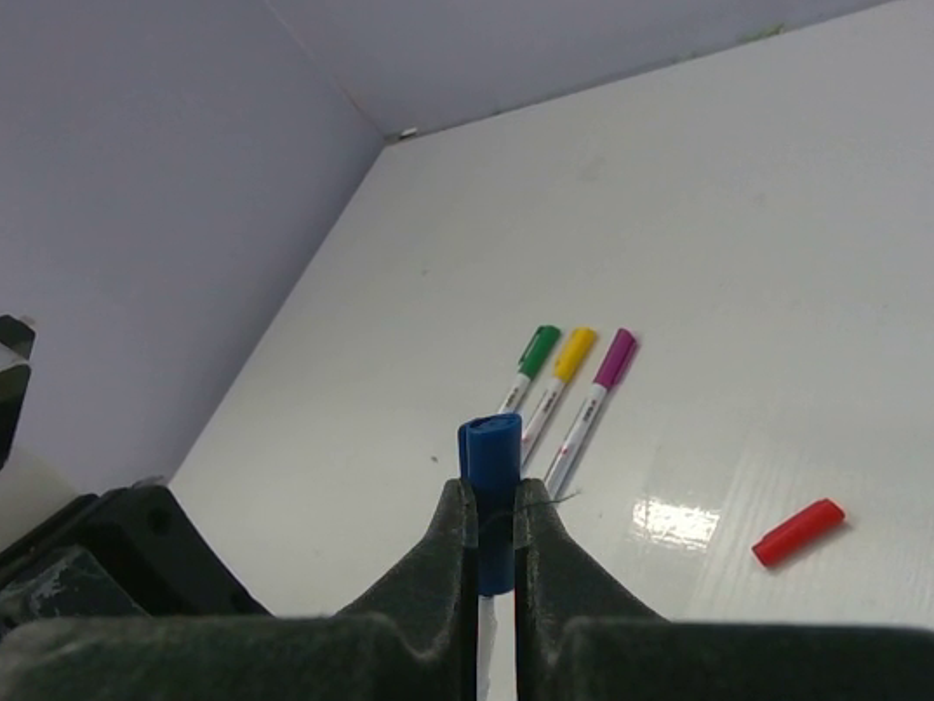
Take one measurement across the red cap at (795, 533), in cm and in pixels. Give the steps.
Real size ≈ 4.0 cm
Edge pixels: (759, 557), (837, 506)
Apparent size = √((837 − 759)² + (557 − 506)²) = 93 px
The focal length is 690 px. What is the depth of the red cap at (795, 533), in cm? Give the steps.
Depth = focal length × real size ÷ apparent size = 690 × 4.0 ÷ 93 = 29.7 cm
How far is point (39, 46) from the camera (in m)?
0.618
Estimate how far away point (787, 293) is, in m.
0.383
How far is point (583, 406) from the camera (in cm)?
41.4
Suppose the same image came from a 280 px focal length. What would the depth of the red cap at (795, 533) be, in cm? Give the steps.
Depth = focal length × real size ÷ apparent size = 280 × 4.0 ÷ 93 = 12.0 cm
